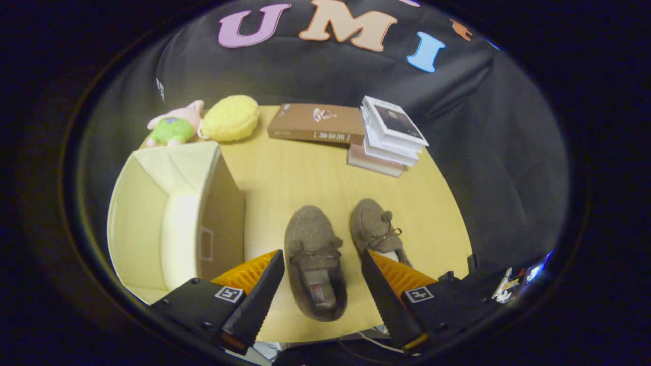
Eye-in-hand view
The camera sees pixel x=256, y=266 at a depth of 10.9 cm.
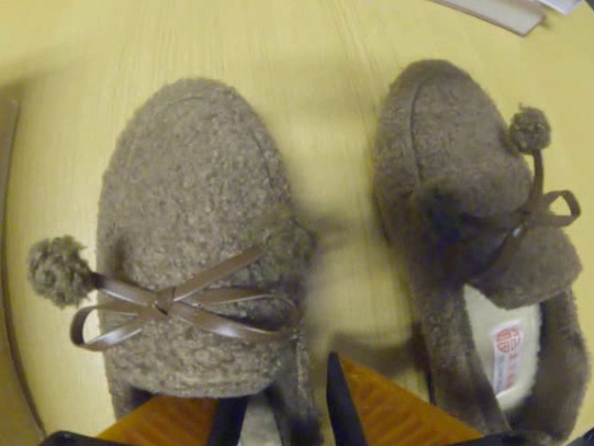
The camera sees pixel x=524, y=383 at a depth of 14.3 cm.
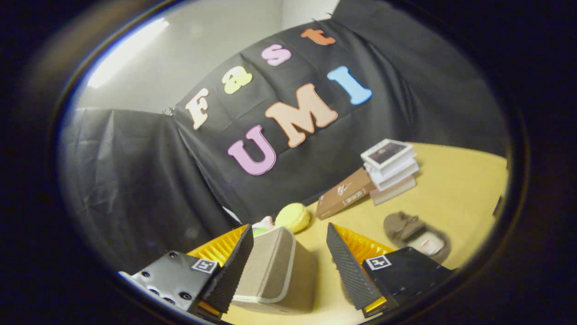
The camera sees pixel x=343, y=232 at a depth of 11.9 cm.
